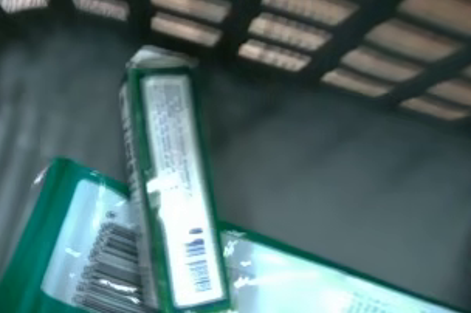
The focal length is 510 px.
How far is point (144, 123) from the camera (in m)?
0.180
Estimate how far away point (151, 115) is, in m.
0.181
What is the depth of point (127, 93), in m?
0.183
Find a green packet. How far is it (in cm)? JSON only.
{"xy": [185, 282], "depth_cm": 17.5}
